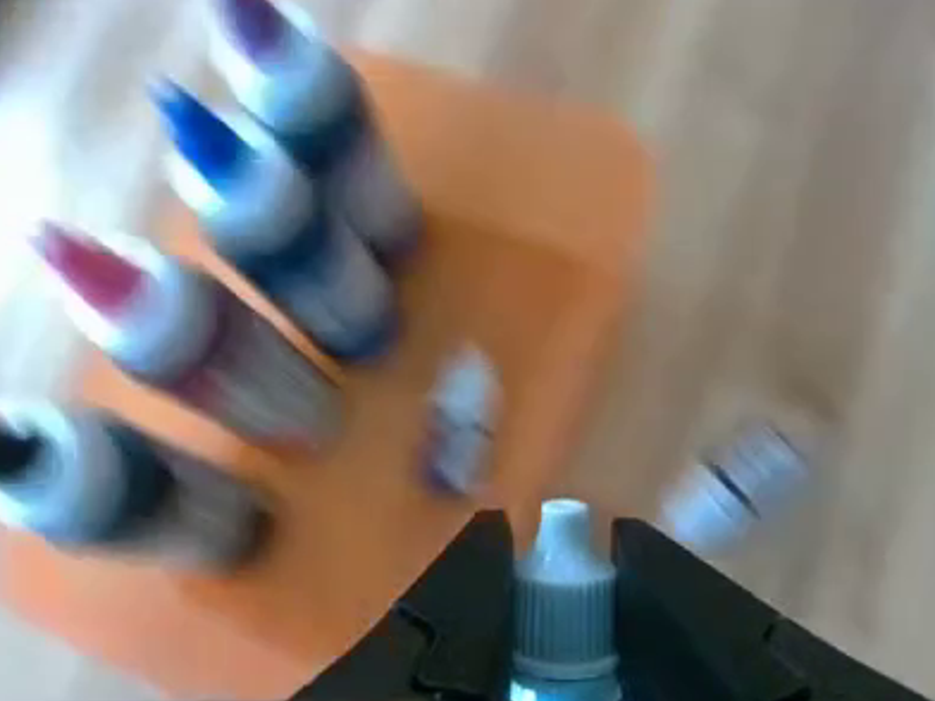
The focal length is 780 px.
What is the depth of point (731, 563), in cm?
23.4
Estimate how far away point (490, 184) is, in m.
0.284
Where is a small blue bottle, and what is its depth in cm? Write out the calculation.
Pixel: (282, 239)
Opposite edges: (225, 256), (310, 184)
Span in the image = √((310 − 225)² + (256 − 184)²) = 111 px
Actual span ≈ 2.9 cm
Distance = focal length × actual span ÷ span in the image = 780 × 2.9 ÷ 111 = 20.4 cm
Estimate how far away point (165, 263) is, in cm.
17.9
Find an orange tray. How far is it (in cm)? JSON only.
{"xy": [528, 168], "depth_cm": 28.4}
